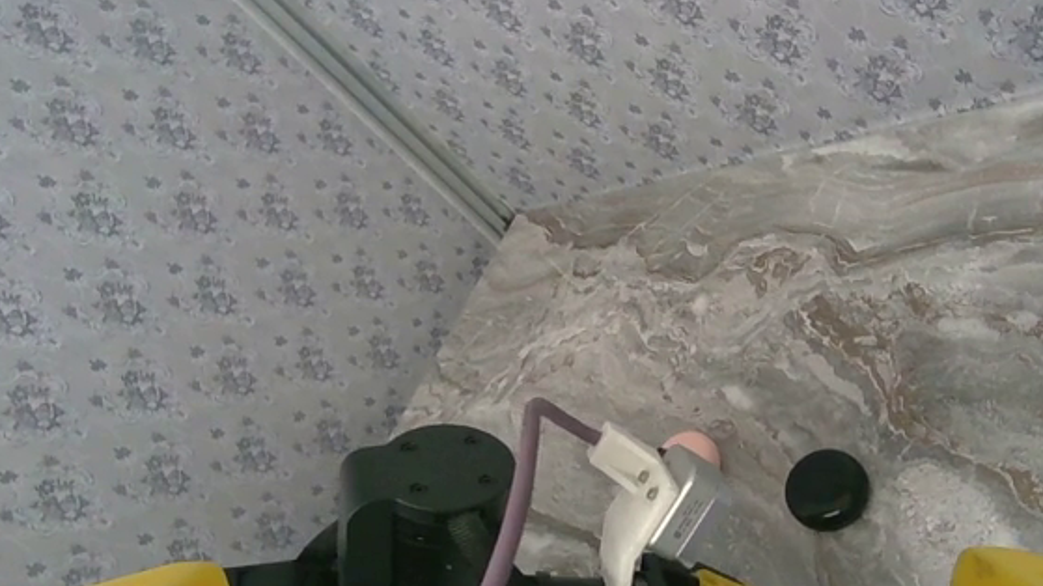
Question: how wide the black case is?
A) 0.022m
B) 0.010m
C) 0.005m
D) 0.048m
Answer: D) 0.048m

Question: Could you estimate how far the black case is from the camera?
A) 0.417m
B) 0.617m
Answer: A) 0.417m

